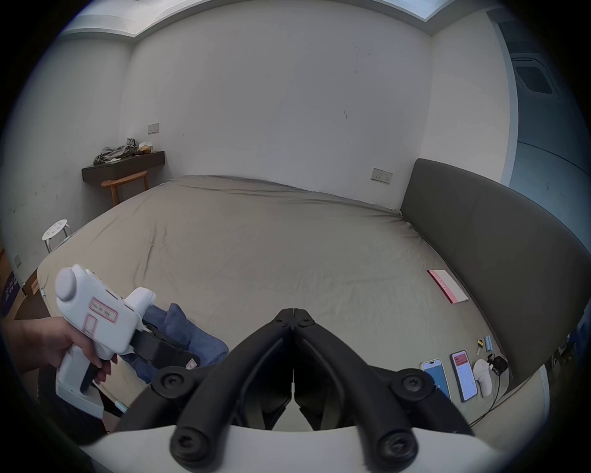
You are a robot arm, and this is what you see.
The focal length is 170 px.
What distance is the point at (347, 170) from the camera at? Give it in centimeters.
126.1cm
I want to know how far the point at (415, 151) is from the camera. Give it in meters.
1.096m
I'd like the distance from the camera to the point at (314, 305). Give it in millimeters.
432mm
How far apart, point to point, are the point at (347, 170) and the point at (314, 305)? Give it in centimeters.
114.1cm
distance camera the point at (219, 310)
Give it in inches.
14.5in
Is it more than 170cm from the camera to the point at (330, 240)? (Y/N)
N
